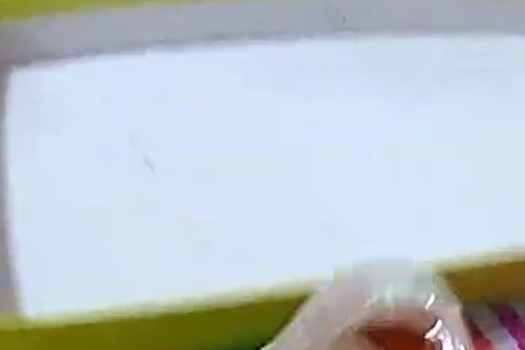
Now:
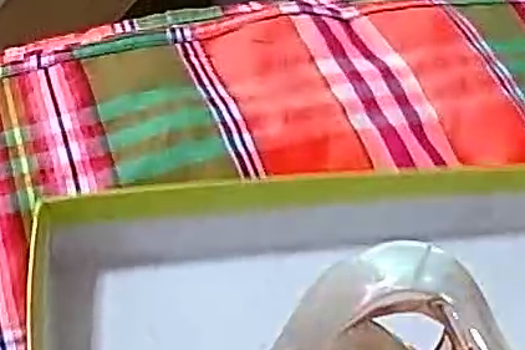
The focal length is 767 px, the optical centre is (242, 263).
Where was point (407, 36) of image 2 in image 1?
out of view
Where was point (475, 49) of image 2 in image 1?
out of view
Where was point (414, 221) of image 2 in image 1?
[274, 13]
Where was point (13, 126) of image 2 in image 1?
out of view
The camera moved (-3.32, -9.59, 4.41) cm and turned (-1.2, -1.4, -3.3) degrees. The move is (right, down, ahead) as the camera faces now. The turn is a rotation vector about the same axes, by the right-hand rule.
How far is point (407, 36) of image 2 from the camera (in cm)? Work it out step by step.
Same point in image 1: out of view, so can't triangulate
Depth ≈ 33.3 cm
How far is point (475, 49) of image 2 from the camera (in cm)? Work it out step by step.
Same point in image 1: out of view, so can't triangulate
Depth ≈ 33.7 cm
